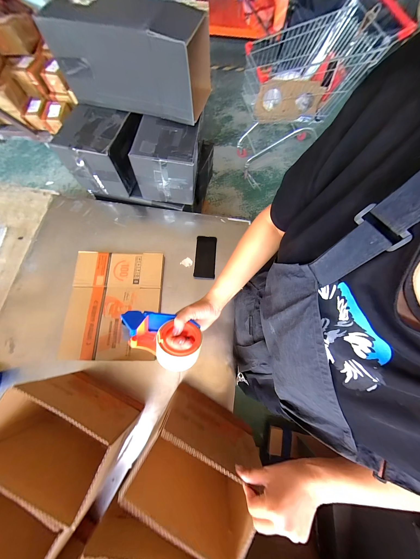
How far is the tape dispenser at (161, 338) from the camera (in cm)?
37.7
